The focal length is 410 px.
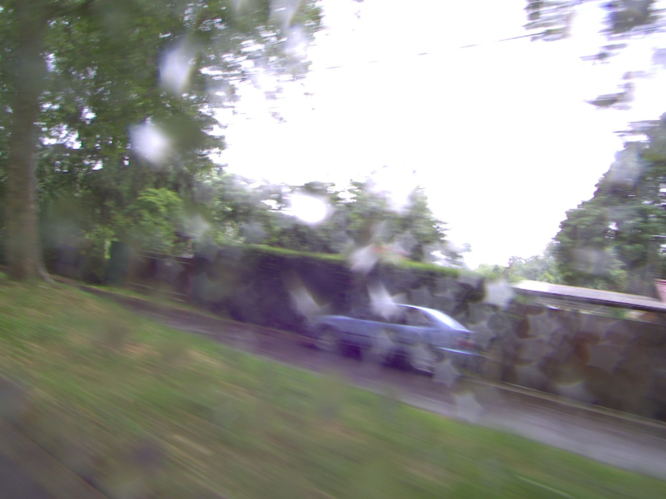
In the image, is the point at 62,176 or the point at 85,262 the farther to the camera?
the point at 62,176

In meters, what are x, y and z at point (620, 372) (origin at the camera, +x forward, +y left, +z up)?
(8.19, -5.92, -2.44)

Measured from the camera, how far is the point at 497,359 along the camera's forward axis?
31.4 feet

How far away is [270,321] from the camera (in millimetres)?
13337

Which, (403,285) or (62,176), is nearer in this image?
(403,285)

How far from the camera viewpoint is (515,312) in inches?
372

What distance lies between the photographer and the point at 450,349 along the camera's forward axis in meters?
8.35

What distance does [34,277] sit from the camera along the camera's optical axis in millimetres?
8612

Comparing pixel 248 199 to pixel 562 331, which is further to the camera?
pixel 248 199

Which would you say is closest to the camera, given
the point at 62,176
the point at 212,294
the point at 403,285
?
the point at 403,285

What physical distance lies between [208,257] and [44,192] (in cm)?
893

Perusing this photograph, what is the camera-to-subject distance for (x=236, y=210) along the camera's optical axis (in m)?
17.4

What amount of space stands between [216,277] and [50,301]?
6.98m

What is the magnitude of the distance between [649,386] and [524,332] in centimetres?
248

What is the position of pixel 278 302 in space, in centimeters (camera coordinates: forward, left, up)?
(1300, 172, -160)

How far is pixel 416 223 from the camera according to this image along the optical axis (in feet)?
51.6

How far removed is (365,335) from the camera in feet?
30.3

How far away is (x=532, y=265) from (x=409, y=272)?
76.2 meters

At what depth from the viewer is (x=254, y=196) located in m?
15.4

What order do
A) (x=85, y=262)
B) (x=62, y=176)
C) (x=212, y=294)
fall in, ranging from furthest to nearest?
1. (x=62, y=176)
2. (x=85, y=262)
3. (x=212, y=294)

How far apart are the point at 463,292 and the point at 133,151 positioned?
21084mm

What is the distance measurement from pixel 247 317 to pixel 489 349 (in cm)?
786

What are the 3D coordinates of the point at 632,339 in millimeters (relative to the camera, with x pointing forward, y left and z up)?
(8160, -6140, -1769)
